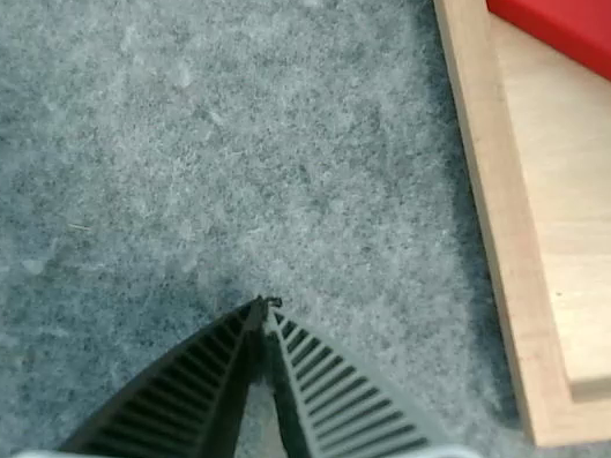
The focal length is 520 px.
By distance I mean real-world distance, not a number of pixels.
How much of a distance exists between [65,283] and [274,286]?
0.057 meters

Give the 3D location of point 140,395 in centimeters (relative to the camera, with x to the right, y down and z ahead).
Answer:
(-2.9, 2.9, 9.0)

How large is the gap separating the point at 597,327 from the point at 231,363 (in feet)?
0.282

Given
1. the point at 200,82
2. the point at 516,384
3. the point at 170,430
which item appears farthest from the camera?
the point at 200,82

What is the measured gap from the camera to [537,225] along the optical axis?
12.9cm

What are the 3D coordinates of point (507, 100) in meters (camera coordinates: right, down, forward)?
(0.050, -0.032, 0.133)

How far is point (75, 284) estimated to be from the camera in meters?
0.140

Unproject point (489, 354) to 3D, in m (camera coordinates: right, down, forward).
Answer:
(0.045, 0.031, 0.129)

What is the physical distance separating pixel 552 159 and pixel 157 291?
0.105 m

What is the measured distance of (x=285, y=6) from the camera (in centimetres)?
14.3

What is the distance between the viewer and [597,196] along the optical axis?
12.8 centimetres

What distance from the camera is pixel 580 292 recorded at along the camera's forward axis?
0.414 feet

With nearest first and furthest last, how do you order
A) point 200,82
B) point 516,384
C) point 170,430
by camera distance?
point 170,430 < point 516,384 < point 200,82

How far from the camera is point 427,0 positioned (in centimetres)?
14.0

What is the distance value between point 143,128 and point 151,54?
21mm

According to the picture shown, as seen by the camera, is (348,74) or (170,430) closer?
(170,430)

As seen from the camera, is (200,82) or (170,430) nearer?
(170,430)

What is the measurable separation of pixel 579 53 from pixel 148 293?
12.4 centimetres

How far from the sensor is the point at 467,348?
0.129m

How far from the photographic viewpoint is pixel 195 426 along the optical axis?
8.5 cm

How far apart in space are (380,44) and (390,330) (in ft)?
0.246

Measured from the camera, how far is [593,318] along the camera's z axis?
4.93 inches
